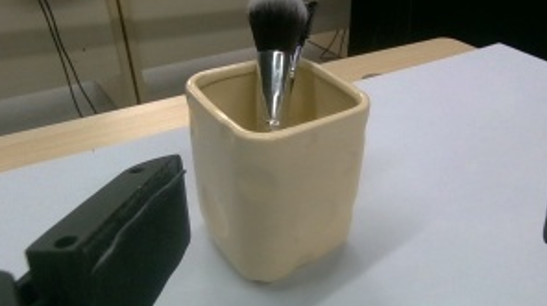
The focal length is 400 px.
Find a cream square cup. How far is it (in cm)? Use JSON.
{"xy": [278, 177], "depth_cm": 19.0}
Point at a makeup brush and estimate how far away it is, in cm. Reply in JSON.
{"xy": [278, 11], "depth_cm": 22.4}
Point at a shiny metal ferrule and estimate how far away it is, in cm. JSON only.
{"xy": [274, 59], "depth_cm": 23.1}
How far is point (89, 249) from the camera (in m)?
0.060
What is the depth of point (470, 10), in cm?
126.4
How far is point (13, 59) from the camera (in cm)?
114.1
